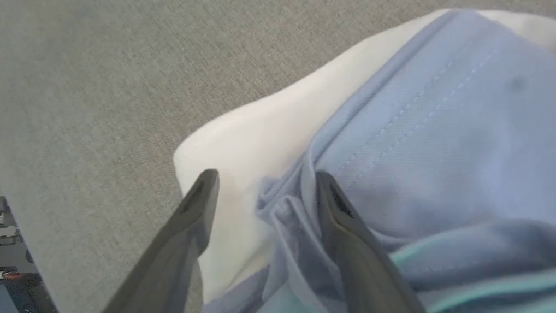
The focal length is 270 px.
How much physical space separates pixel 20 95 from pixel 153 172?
11.1 centimetres

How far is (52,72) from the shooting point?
153 mm

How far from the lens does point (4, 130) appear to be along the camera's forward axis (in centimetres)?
15.5

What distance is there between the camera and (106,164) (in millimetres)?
140

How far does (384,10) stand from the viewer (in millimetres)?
142

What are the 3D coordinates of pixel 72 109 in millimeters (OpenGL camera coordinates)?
(-121, 28, -148)

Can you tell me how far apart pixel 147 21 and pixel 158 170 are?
0.295 feet

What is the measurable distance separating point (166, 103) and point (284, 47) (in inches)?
2.75

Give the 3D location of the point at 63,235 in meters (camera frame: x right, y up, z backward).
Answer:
(-0.118, -0.044, -0.138)

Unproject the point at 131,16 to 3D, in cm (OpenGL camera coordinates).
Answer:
(-8.7, 8.4, -15.2)

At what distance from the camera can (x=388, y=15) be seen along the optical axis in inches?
5.57

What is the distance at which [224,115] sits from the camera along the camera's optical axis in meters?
0.136

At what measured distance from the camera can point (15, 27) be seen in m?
0.162

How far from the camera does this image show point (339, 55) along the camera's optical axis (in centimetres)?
13.9

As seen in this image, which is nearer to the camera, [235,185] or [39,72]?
[235,185]

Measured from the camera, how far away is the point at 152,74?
14.5 centimetres

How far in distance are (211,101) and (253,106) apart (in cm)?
2.3

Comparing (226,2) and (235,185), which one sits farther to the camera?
(226,2)

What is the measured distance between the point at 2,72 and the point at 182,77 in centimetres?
13.3

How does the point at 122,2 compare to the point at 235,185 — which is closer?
the point at 235,185
